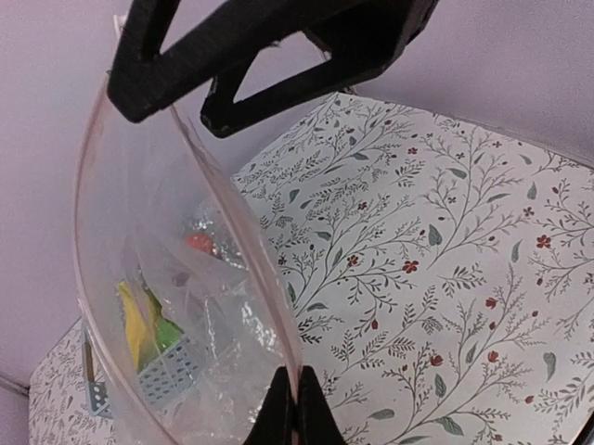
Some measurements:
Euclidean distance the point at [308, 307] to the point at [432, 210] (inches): 7.8
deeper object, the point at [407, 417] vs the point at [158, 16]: point at [407, 417]
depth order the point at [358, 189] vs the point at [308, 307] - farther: point at [358, 189]
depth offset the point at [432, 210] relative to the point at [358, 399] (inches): 4.1
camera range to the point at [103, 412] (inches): 12.0
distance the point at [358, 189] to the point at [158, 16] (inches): 16.8
